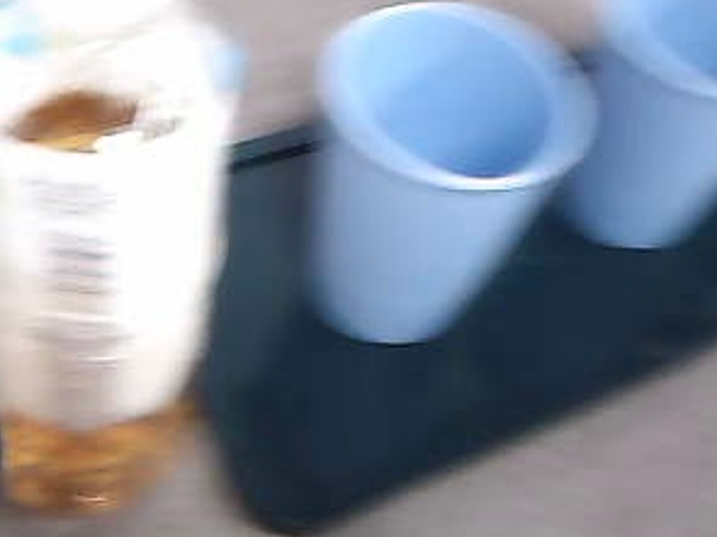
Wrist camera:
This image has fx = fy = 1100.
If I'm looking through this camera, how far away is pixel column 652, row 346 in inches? 17.3 in
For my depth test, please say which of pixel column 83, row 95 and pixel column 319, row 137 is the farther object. Pixel column 319, row 137
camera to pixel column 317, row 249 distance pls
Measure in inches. 16.1 in
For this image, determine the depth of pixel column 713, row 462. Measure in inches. 16.5 in
